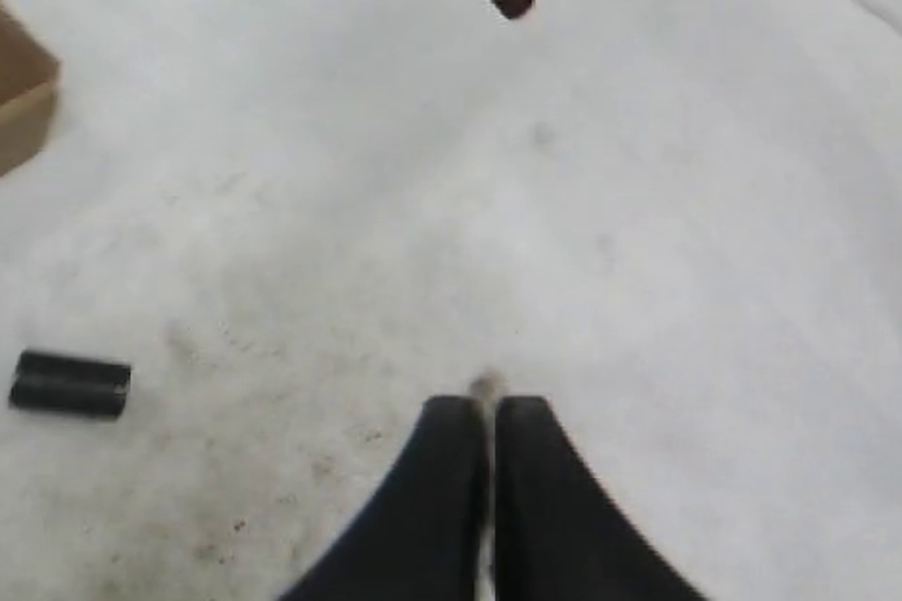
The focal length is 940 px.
| object width the loose black sleeve | 18 mm |
| the loose black sleeve distance from viewpoint | 300 mm |
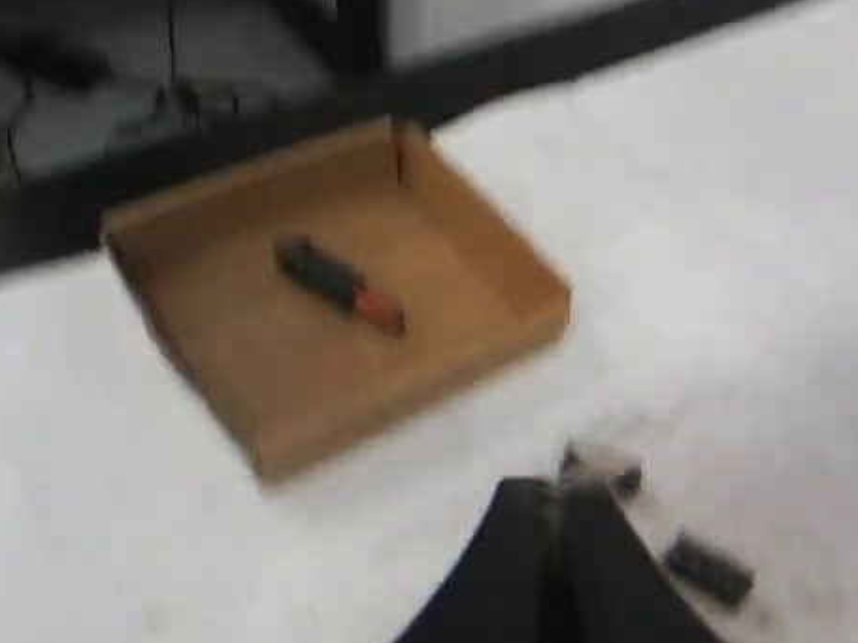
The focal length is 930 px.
| object width the box | 162 mm |
| the sleeves distance from viewpoint | 369 mm |
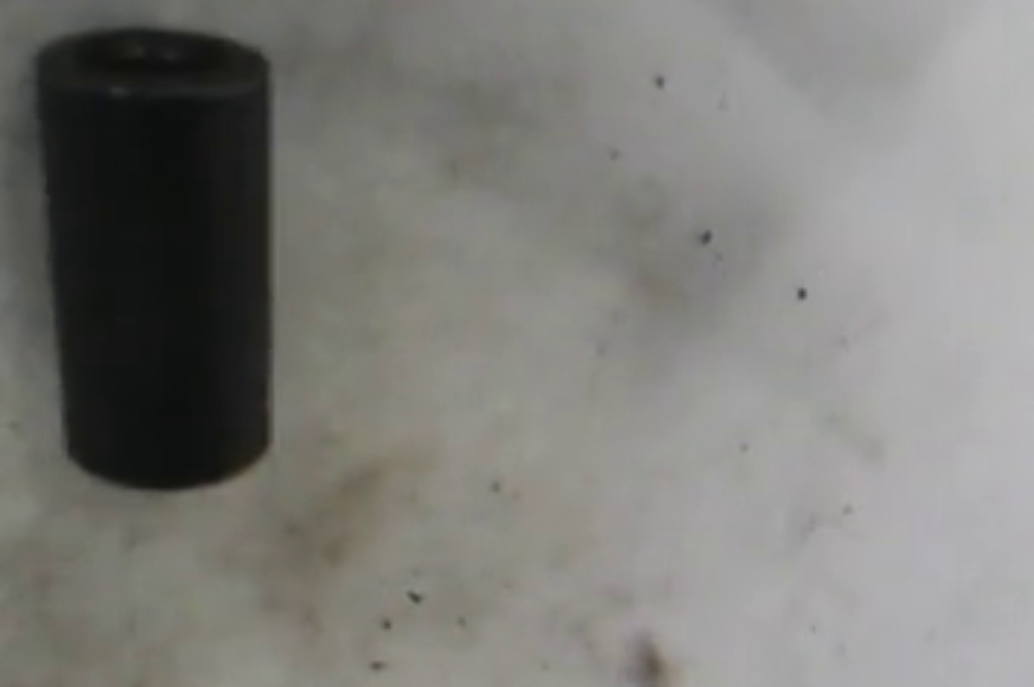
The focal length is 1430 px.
| object width the sleeve | 17 mm |
| the sleeve distance from viewpoint | 111 mm |
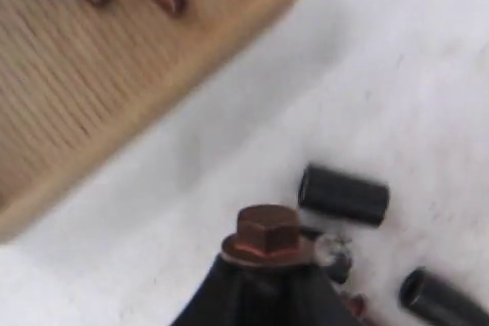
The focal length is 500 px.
| object width the black cylindrical sleeves | 22 mm |
| the black cylindrical sleeves distance from viewpoint | 222 mm |
